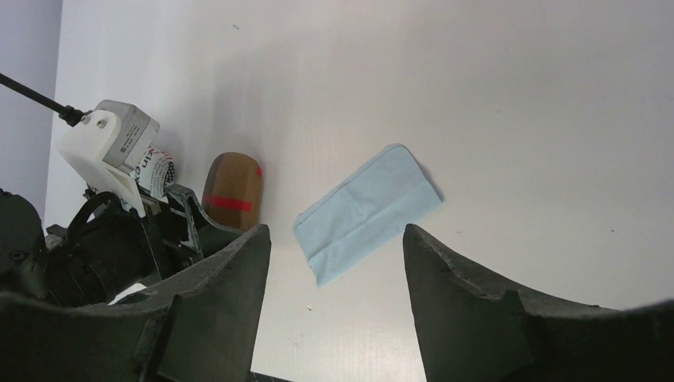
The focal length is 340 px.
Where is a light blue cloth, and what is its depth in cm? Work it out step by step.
Position in the image: (385, 196)
Edge pixels: (339, 184), (382, 244)
Size in pixels = √((382 − 339)² + (244 − 184)²) = 74 px
Actual size ≈ 6.7 cm
Depth = focal length × actual size / size in pixels = 340 × 6.7 / 74 = 30.8 cm
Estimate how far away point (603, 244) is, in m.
0.215
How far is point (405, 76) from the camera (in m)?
0.294
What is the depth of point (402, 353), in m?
0.272
